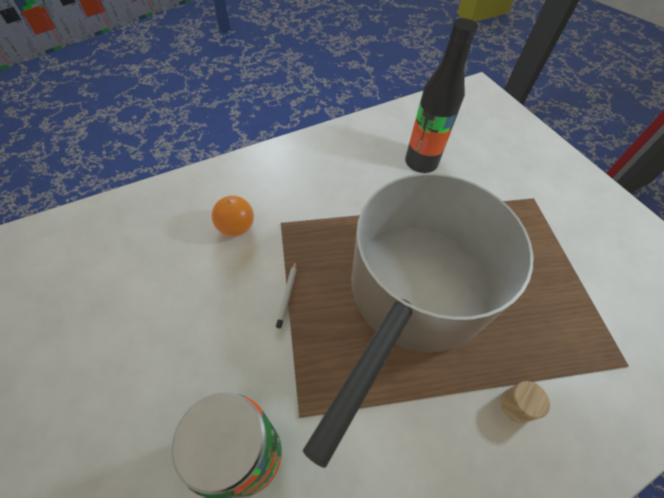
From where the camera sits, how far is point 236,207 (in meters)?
0.524

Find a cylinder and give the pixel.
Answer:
(525,402)

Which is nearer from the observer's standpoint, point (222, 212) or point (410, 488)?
point (410, 488)

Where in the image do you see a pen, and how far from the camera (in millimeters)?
(286, 297), 500 millimeters

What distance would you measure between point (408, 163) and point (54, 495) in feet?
2.079

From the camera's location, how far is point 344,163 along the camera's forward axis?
0.654 m

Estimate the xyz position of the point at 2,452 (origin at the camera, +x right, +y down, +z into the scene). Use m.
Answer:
(-0.351, 0.217, 0.402)

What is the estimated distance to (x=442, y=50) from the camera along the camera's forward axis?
242.7 centimetres

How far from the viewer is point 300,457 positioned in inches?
16.15

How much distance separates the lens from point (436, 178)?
487 mm

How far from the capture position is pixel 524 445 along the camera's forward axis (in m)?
0.425

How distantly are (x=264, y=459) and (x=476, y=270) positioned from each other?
0.378m

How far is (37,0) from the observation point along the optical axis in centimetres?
206.8

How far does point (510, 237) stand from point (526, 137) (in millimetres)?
342

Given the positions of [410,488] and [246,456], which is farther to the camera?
[410,488]

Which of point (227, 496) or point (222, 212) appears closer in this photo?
point (227, 496)

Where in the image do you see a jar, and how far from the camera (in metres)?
(226, 447), 0.285 metres

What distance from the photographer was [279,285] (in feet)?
1.713

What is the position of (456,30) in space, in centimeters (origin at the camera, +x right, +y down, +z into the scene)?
(15.5, -27.1, 46.7)

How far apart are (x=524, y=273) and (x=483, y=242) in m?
0.103

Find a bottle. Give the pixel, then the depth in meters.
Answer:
(441, 101), 0.531 meters
